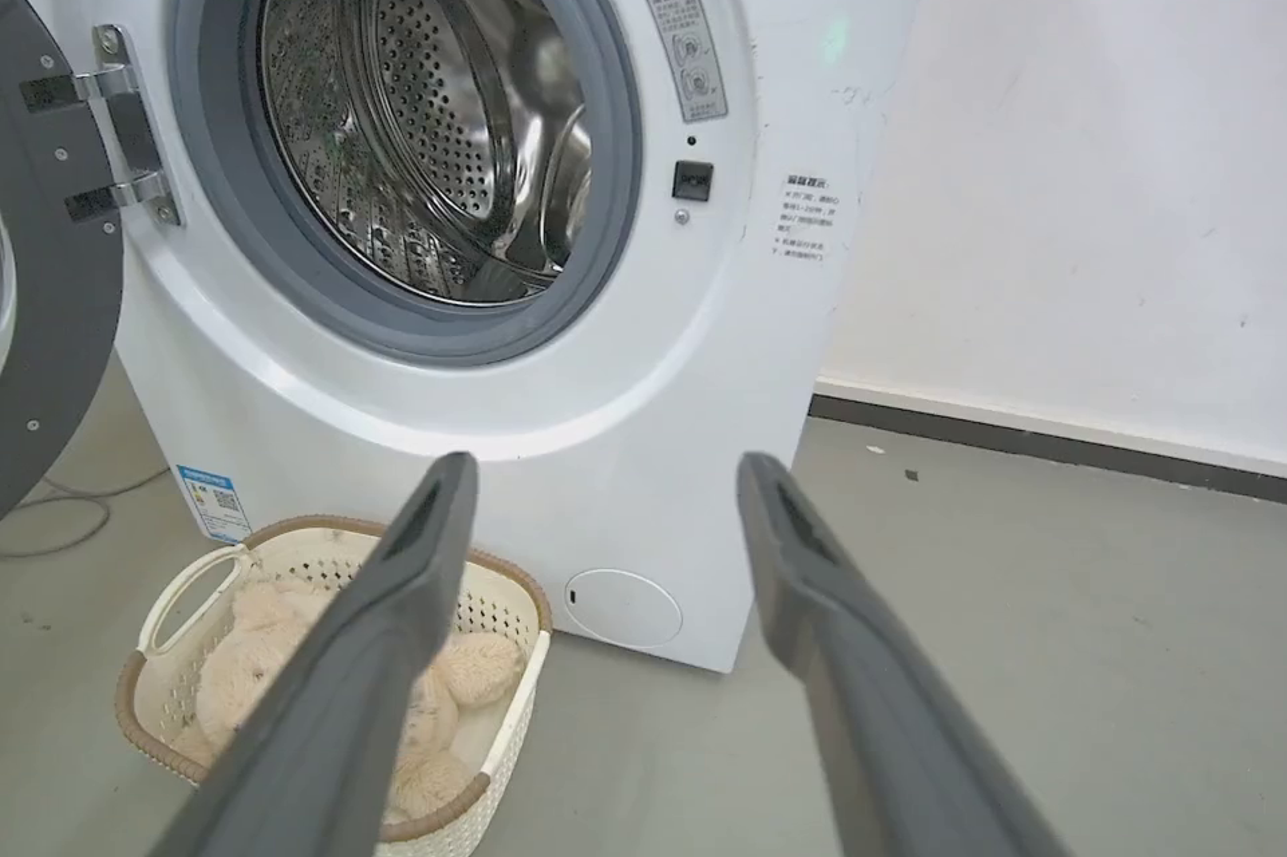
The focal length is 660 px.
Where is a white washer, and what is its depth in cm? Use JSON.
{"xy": [338, 284], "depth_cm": 54.5}
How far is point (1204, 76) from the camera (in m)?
0.658
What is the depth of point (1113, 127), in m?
0.708
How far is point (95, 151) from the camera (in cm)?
44.8
